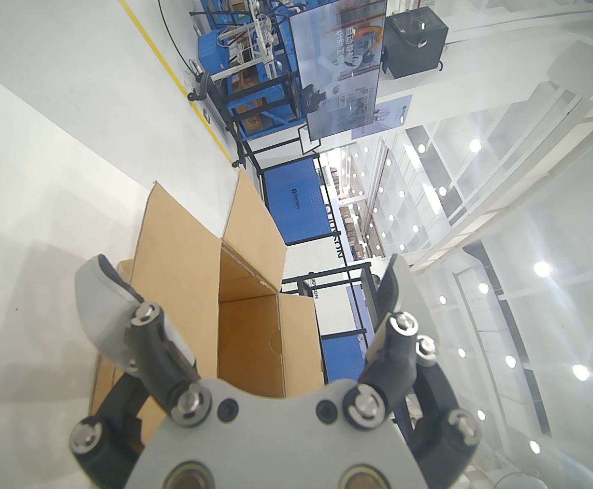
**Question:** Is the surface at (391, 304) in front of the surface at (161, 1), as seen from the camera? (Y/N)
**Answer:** Y

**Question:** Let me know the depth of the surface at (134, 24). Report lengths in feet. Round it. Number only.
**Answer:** 5

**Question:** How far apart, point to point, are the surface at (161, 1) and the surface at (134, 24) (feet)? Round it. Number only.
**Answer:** 3

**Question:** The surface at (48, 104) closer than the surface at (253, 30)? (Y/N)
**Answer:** Y

